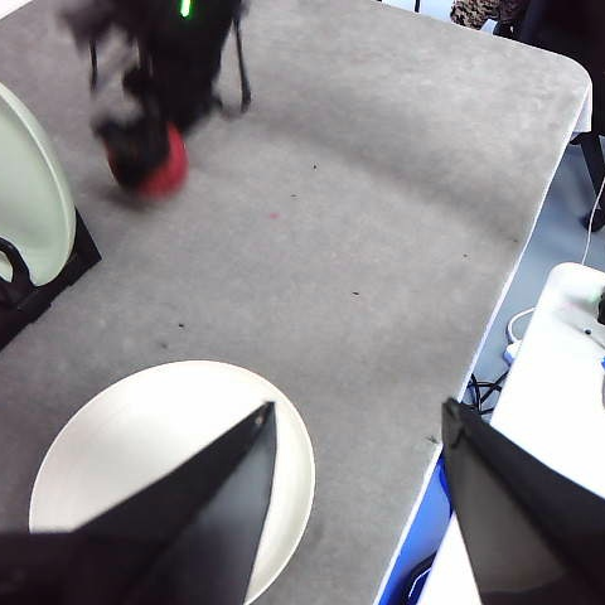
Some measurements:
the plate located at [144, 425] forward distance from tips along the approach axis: 11 in
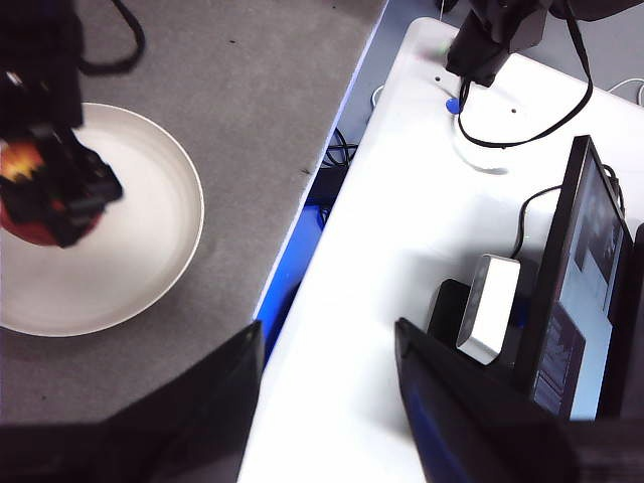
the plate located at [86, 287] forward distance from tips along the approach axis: 9 in
